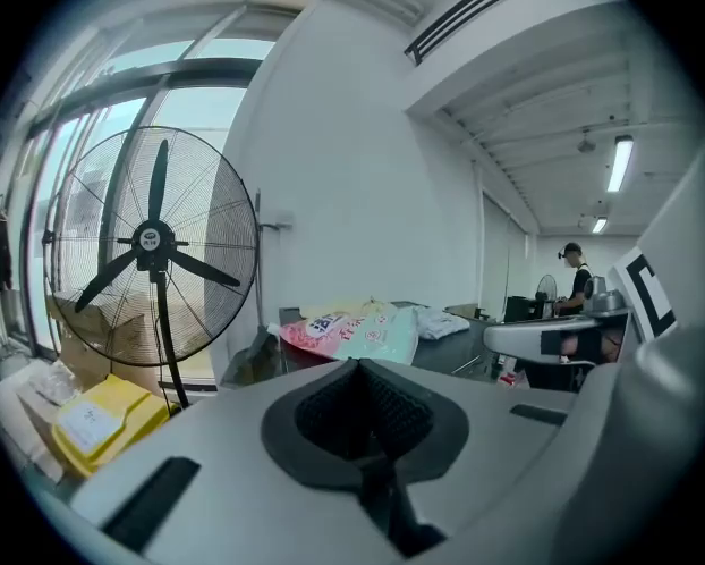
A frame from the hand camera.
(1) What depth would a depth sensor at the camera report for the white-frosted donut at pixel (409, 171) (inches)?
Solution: The camera can't see the white-frosted donut from here.
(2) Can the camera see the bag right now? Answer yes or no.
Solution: Yes.
